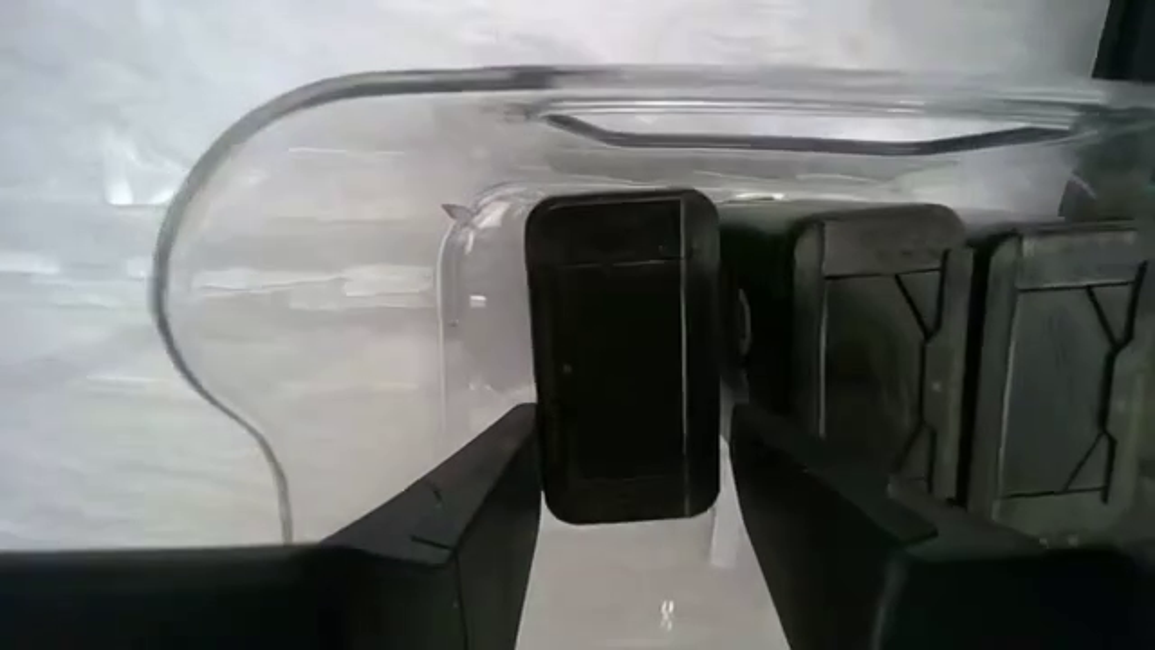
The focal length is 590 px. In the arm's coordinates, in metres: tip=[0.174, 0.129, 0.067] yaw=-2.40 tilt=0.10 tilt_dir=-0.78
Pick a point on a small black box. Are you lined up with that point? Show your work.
Small black box: pixel (621, 352)
Where the gripper would land: (640, 426)
Offset right in the picture ≈ -0.004 m
Offset up in the picture ≈ 0.016 m
Picture right, in the arm's axes = (cos(yaw), sin(yaw)) = (cos(-2.40), sin(-2.40)) = (-0.737, -0.675)
Picture up, in the arm's axes = (-sin(yaw), cos(yaw)) = (0.675, -0.737)
Move = offset right · picture right + offset up · picture up = -0.004 · (-0.737, -0.675) + 0.016 · (0.675, -0.737) = (0.014, -0.009) m
Goal = tip + move = (0.174, 0.129) + (0.014, -0.009) = (0.188, 0.120) m
Length of the move = √(0.014² + (-0.009)²) = 0.017 m
Lined up (within 0.02 m)? 0.017 < 0.02, so yes
